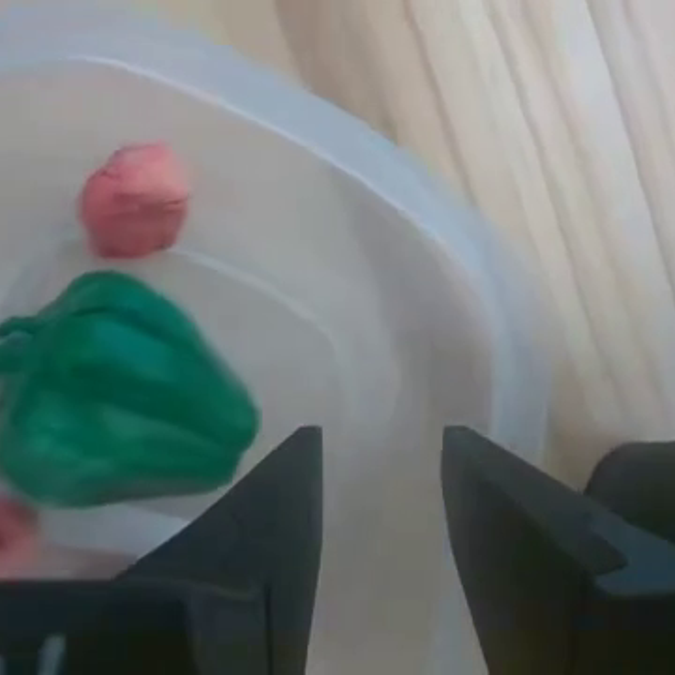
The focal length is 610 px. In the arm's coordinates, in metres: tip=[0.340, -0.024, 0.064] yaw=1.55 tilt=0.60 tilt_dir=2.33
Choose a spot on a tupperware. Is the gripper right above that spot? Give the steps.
Tupperware: at (490, 338)
Spot straight below the gripper: (253, 417)
Gap right in the picture: about 0.091 m
Gap up in the picture: about 0.026 m
Picture right, in the arm's axes = (cos(yaw), sin(yaw)) = (cos(1.55), sin(1.55)) = (0.021, 1.000)
Picture up, in the arm's axes = (-sin(yaw), cos(yaw)) = (-1.000, 0.021)
Move = gap right * picture right + gap up * picture up = 0.091 * (0.021, 1.000) + 0.026 * (-1.000, 0.021) = (-0.024, 0.092) m
Target = tip + move = (0.340, -0.024) + (-0.024, 0.092) = (0.316, 0.068) m
Length of the move = sqrt((-0.024)^2 + 0.092^2) = 0.095 m
Lined up (within 0.02 m)? 0.095 >= 0.02, so no
